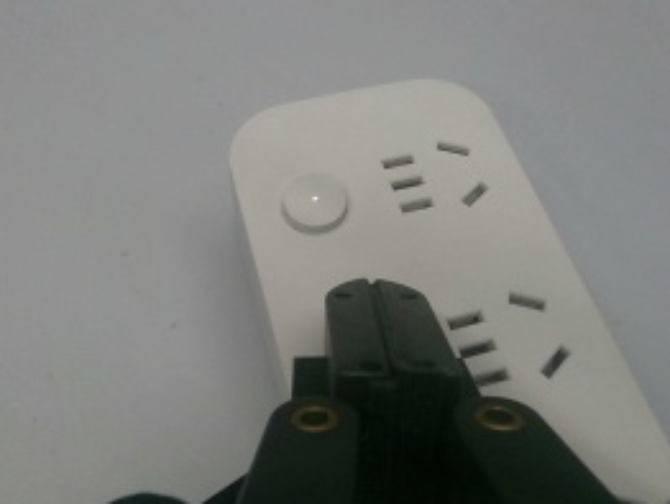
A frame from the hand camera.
To fit around the round button, the fingers should spread 15 mm.
The distance of the white power strip located at column 433, row 228 from the round button located at column 315, row 203 is about 29 mm.
The camera is separated from the white power strip by 133 mm.
